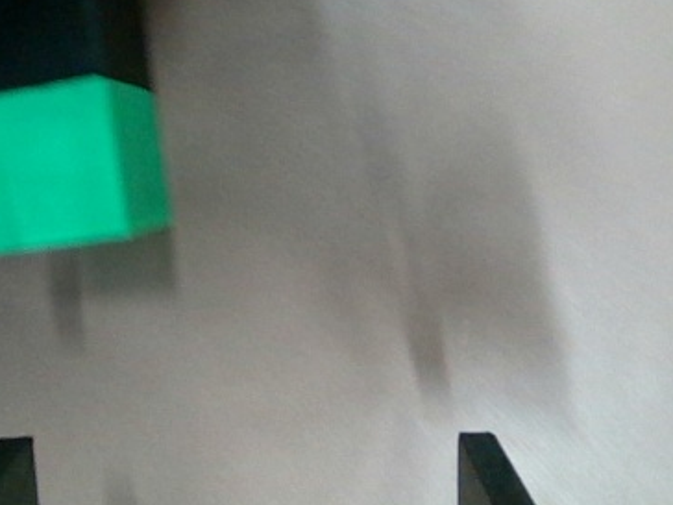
distance from camera to the point at (529, 330): 18.2 centimeters.
the point at (416, 121) depth (from camera): 17.9 centimeters.
the point at (620, 333) camera depth: 18.0 centimeters.
depth of the point at (640, 174): 17.6 centimeters.
